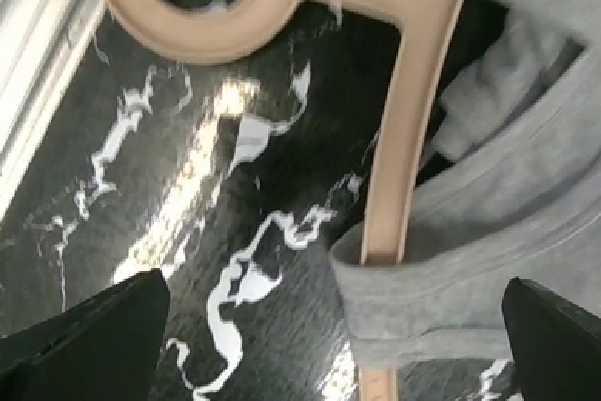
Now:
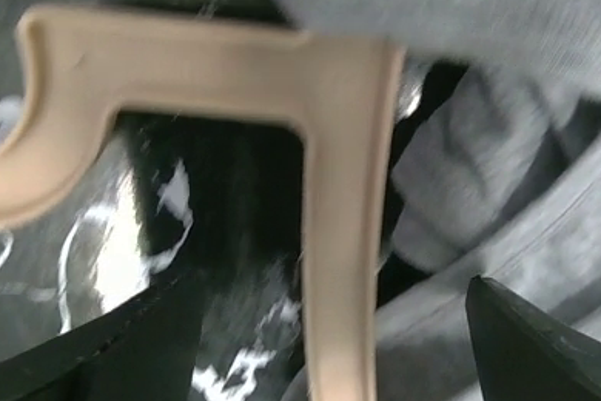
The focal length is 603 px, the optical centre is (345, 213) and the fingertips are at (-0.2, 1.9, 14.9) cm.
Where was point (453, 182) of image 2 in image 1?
[479, 98]
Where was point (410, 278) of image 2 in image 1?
[440, 166]
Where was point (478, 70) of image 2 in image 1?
[505, 33]
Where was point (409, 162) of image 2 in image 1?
[453, 88]
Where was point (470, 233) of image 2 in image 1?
[484, 134]
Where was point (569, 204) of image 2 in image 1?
[547, 118]
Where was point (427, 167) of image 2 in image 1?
[464, 89]
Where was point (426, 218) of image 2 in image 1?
[458, 121]
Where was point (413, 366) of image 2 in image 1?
[432, 236]
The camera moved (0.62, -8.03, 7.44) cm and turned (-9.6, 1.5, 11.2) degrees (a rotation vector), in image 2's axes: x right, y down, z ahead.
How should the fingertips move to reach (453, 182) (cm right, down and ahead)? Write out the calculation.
Same point in image 1: (479, 98)
Lens distortion: small
With the camera's turn undone = (479, 98) rotated by (9.6, -1.5, -11.2) degrees = (433, -34)
Parallax in y = -34 − 182 = -216 px
Pixels from centre = -34 − 213 = -247 px
Depth = (focal length × move down − pixels from centre × move ahead) / parallax = (603 × (-8.03) − (-247) × 7.44) / (-216) = (-4842.09 − (-1837.68)) / (-216) = -3004.41 / (-216) = 13.9 cm
Right of the camera = (x − centre x) × depth / focal length = (453 − 345) × 13.9 / 603 = 2.5 cm
Down from the camera = (y − centre y) × depth / focal length = (182 − 213) × 13.9 / 603 = -0.7 cm
Offset = (right, down, depth) − fingertips = (2.5, -0.7, 13.9) − (-0.2, 1.9, 14.9) = (2.7, -2.6, -1.0) cm
Would the fingertips close on that exact spot? no
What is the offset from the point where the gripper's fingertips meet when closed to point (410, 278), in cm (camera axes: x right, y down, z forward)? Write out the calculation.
Same point in image 1: (440, 166)
Lens distortion: small
With the camera's turn undone = (440, 166) rotated by (9.6, -1.5, -11.2) degrees = (405, 46)
Parallax in y = 46 − 278 = -232 px
Pixels from centre = 46 − 213 = -167 px
Depth = (focal length × move down − pixels from centre × move ahead) / parallax = (603 × (-8.03) − (-167) × 7.44) / (-232) = (-4842.09 − (-1242.48)) / (-232) = -3599.61 / (-232) = 15.5 cm
Right of the camera = (x − centre x) × depth / focal length = (410 − 345) × 15.5 / 603 = 1.7 cm
Down from the camera = (y − centre y) × depth / focal length = (278 − 213) × 15.5 / 603 = 1.7 cm
Offset = (right, down, depth) − fingertips = (1.7, 1.7, 15.5) − (-0.2, 1.9, 14.9) = (1.9, -0.2, 0.6) cm
Would the fingertips close on that exact spot? maybe
